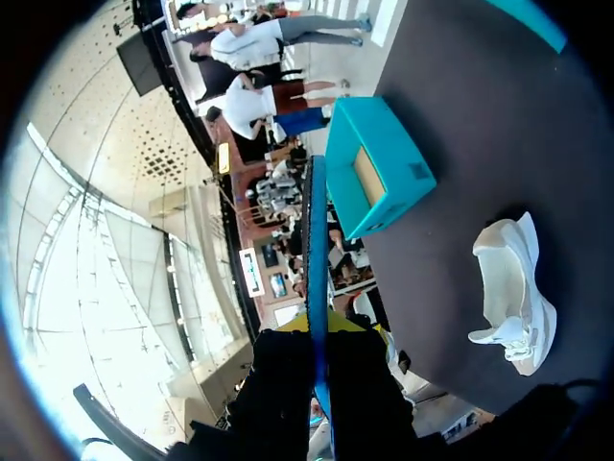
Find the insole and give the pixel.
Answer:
[316,239]

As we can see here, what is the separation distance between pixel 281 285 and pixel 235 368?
11.466 feet

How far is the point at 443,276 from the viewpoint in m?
0.443

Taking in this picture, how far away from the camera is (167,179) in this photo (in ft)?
16.834

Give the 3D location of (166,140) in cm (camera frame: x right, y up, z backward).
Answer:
(-489.8, 304.0, -449.4)

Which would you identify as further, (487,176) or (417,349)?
(417,349)

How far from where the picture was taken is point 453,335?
42.0 cm

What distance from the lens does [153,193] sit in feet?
16.453

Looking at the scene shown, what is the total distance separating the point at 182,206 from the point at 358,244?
609.3 cm

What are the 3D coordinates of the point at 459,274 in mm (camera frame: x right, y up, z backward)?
(322, -88, -384)

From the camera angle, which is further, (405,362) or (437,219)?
(405,362)

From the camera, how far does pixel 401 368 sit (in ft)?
2.492

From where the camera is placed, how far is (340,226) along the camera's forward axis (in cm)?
191.2

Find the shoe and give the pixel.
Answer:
[507, 288]

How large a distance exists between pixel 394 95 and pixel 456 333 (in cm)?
64.9

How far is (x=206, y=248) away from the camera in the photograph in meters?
6.297

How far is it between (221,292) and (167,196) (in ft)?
12.608

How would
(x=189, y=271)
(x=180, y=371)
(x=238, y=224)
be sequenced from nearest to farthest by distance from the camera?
(x=180, y=371) → (x=189, y=271) → (x=238, y=224)

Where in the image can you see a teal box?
(378, 179)

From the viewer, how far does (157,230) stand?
4.813m
